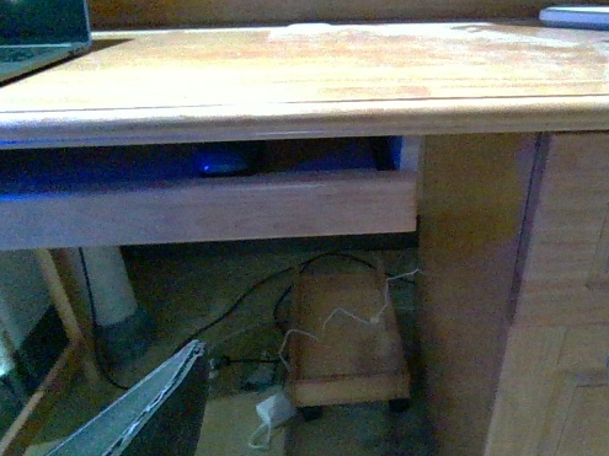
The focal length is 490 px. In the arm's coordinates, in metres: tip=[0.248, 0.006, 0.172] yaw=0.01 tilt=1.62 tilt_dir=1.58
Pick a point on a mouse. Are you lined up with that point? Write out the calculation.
Mouse: pixel (225, 162)
Where the gripper would land if it went straight down: (402, 423)
Error right in the image ~ -0.114 m
Error up in the image ~ 0.275 m
Image right, in the arm's axes = (cos(yaw), sin(yaw)) = (cos(0.01), sin(0.01)) = (1.000, 0.010)
Image up, in the arm's axes = (-sin(yaw), cos(yaw)) = (-0.010, 1.000)
Move = error right * image right + error up * image up = -0.114 * (1.000, 0.010) + 0.275 * (-0.010, 1.000) = (-0.117, 0.274) m
Goal = tip + move = (0.248, 0.006) + (-0.117, 0.274) = (0.131, 0.280) m
Length of the move = sqrt((-0.117)**2 + 0.274**2) = 0.298 m
Lined up (within 0.02 m)? 0.298 >= 0.02, so no
